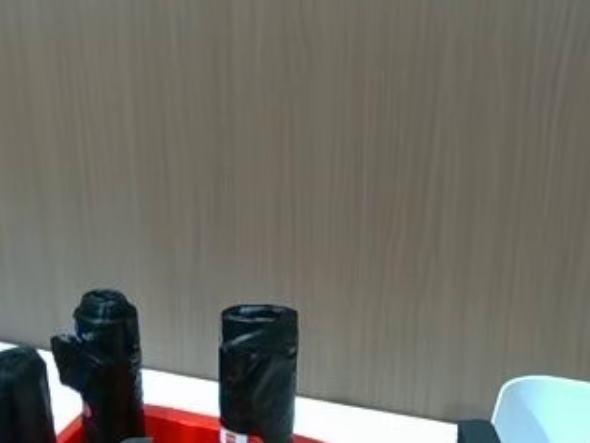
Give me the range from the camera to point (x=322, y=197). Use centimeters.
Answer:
59.4 cm
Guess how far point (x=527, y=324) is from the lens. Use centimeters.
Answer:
57.4 cm
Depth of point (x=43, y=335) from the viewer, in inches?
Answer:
28.5 in
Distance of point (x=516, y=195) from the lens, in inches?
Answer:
21.5 in
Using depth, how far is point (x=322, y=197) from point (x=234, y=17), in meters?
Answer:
0.157 m
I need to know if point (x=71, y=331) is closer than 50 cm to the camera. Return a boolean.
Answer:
false
